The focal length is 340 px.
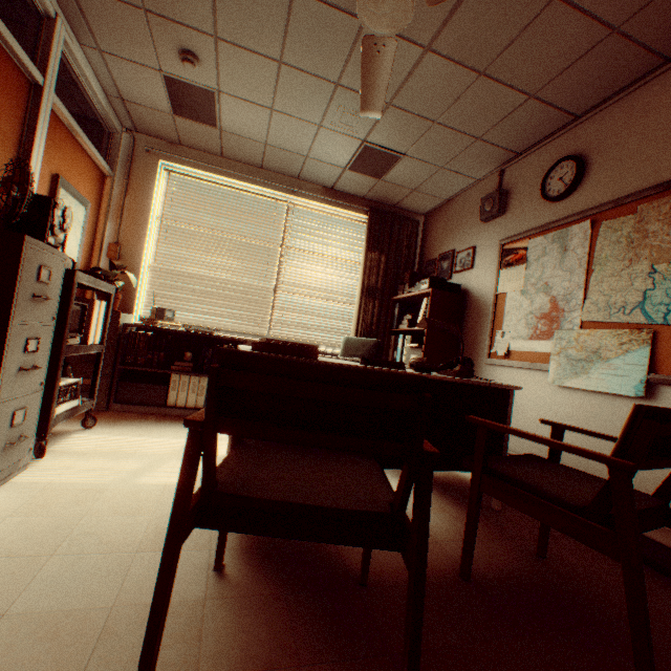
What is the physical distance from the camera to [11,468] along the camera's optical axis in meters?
2.04

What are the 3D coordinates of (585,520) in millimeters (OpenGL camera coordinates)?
(989, -732, -1327)

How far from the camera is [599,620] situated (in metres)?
1.58

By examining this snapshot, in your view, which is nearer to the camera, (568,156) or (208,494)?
(208,494)

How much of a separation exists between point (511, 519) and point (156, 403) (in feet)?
12.8

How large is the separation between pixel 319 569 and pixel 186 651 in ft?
2.21

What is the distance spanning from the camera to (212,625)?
125 centimetres

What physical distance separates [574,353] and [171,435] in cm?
379

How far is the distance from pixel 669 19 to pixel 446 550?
370 cm

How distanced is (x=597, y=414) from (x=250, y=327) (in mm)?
4176

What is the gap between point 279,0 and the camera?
96.3 inches

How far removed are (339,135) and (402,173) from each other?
41.5 inches

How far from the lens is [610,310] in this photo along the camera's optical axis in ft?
8.58

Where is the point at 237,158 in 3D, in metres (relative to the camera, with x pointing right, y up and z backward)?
(-1.38, 2.49, -4.73)

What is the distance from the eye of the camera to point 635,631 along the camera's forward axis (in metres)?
1.15

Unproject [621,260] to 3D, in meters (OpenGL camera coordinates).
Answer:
(2.22, 0.58, -2.61)

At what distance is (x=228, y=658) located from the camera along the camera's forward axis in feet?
3.72

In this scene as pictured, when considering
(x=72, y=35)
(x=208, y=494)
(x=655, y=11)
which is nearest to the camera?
(x=208, y=494)

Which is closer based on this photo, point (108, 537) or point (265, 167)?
point (108, 537)

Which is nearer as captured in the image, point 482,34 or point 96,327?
point 482,34

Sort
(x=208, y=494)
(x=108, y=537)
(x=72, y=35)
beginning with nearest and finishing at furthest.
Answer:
(x=208, y=494) < (x=108, y=537) < (x=72, y=35)

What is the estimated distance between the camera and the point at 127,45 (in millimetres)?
3045

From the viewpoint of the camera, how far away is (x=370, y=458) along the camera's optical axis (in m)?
1.59
